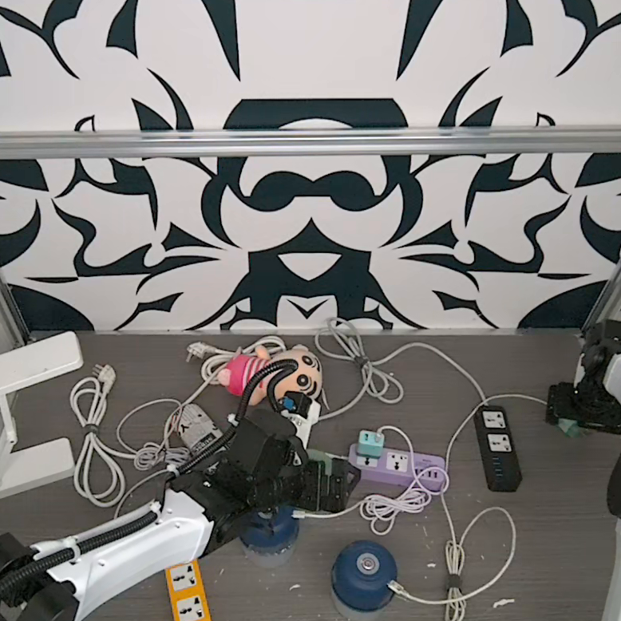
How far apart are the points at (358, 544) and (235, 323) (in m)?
0.583
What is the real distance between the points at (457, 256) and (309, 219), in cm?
29.3
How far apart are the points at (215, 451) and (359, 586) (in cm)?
28.2
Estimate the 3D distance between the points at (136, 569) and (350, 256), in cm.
77.5
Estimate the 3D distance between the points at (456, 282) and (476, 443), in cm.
32.5
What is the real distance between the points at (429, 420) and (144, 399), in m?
0.521
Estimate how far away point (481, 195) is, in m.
1.029
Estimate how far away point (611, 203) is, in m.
1.041
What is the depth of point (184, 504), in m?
0.615
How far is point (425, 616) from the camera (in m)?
0.864
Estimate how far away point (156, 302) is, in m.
1.202
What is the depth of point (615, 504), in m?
0.674
